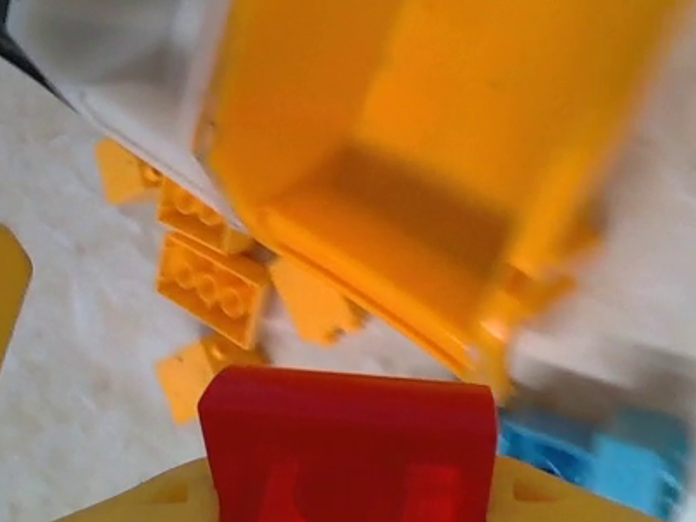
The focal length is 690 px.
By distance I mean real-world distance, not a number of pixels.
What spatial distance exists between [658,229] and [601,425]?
7.2 centimetres

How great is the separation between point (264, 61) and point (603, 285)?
13.7 cm

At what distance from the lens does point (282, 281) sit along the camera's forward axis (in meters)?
0.296

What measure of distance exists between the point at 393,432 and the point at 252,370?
1.8cm

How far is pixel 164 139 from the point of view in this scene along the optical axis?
293mm

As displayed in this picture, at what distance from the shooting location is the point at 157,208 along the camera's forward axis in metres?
0.361

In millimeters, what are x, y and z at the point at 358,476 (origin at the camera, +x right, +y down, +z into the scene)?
(1, 23, 74)

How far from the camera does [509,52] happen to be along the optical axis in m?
0.239

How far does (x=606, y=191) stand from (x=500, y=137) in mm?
41

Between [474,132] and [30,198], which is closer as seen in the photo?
[474,132]

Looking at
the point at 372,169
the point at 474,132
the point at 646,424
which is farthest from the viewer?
the point at 372,169

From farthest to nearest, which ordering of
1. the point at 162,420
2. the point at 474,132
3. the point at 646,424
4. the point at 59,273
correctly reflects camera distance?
the point at 59,273, the point at 162,420, the point at 474,132, the point at 646,424

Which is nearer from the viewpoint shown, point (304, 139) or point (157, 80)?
point (304, 139)

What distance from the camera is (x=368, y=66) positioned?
0.866 feet

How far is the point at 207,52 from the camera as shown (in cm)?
22.4

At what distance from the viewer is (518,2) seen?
0.770 feet

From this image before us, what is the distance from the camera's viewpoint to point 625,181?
0.225 m

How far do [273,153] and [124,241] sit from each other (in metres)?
0.168

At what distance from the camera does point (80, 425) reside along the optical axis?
1.409 feet

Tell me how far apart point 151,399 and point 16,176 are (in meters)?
0.176

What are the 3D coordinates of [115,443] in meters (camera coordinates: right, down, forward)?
(-0.139, 0.109, 0.410)

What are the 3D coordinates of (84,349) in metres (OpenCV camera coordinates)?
(-0.161, 0.054, 0.416)

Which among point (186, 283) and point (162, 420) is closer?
point (186, 283)
